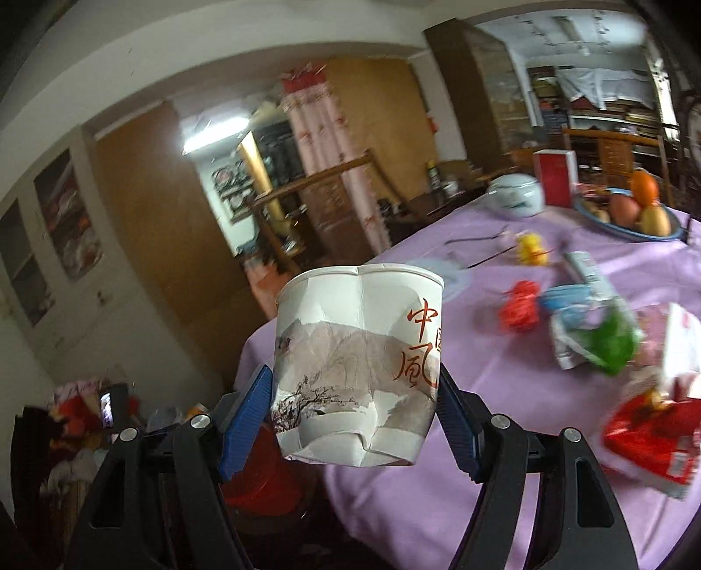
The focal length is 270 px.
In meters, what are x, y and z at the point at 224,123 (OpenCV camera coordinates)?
(-1.347, -1.850, 2.178)

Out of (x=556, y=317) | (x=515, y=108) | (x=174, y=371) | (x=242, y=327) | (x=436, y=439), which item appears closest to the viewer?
(x=436, y=439)

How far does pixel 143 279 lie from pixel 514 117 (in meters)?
3.416

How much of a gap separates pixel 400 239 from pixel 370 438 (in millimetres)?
1972

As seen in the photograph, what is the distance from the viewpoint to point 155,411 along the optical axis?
1.117m

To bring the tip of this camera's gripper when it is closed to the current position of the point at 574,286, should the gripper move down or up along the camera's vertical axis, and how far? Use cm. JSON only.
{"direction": "up", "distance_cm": 5.1}

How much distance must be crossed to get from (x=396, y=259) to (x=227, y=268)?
137.1cm

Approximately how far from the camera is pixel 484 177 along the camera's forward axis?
4.540 ft

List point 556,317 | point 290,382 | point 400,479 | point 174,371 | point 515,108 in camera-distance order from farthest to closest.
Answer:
point 515,108
point 174,371
point 556,317
point 400,479
point 290,382

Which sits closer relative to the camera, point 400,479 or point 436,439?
point 400,479

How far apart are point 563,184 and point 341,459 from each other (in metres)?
0.729

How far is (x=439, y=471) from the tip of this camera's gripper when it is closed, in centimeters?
12.4

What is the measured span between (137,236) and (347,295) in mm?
1672

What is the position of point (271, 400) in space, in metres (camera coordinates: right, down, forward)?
(-0.038, 0.048, 0.117)

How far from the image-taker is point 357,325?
0.123 meters

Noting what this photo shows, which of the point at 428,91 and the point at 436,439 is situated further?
the point at 428,91

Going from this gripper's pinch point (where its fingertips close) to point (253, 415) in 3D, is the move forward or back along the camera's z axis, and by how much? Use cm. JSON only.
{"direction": "back", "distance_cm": 3.3}

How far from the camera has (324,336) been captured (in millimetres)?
123

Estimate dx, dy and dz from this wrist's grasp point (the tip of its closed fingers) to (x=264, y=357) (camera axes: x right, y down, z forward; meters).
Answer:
(-0.134, 0.051, 0.259)

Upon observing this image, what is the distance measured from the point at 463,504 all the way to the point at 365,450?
0.122 m

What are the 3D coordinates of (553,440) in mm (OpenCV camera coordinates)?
(71, 50, 65)

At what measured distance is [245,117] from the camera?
2273 mm

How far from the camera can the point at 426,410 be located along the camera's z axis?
0.337 feet

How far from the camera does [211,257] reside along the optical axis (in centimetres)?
149.3

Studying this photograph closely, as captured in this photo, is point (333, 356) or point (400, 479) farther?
point (400, 479)

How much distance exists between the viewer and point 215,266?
1521mm

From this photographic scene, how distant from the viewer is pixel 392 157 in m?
2.054
